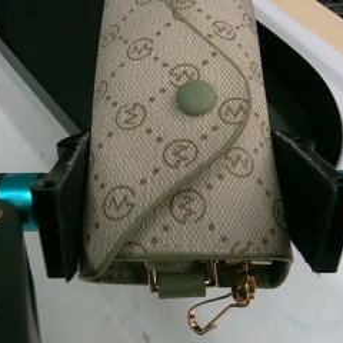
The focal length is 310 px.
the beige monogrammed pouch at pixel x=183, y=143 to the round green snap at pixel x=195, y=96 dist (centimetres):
1.4
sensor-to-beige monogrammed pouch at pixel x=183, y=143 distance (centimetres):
8.6
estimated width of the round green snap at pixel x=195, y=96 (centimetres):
1.1
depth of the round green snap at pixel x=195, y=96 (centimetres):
8.7
